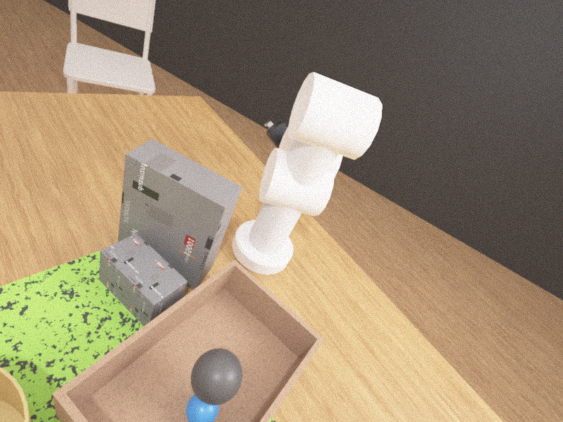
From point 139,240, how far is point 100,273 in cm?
8.1

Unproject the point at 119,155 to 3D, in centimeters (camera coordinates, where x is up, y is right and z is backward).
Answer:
(13.0, -38.1, -77.8)

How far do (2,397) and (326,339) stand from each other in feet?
1.56

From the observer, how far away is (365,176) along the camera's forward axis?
2886mm

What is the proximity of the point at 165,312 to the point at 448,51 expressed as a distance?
2497 mm

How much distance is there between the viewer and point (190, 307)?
0.52m

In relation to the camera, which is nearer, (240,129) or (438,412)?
(438,412)

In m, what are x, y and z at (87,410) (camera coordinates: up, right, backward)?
(-0.250, -0.243, -0.413)

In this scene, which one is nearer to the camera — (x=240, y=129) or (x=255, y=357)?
(x=255, y=357)

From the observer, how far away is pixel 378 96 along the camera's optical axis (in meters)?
2.53

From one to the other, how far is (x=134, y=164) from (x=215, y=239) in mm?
162

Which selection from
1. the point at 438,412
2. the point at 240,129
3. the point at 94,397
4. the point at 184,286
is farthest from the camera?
the point at 240,129

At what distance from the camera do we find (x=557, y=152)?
2.27 metres

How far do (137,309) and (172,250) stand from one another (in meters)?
0.10

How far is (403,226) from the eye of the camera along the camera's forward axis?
2682mm

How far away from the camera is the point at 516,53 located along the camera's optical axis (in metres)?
2.09

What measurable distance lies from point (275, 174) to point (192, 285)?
248 mm

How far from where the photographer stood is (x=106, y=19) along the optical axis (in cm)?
186.6

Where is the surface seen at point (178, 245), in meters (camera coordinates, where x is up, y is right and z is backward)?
(-0.056, -0.168, -0.539)

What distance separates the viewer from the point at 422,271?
91.69 inches

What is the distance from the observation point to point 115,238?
2.009 ft

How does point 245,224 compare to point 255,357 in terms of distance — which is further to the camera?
point 245,224

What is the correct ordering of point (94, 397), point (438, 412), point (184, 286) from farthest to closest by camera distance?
point (438, 412) > point (184, 286) > point (94, 397)
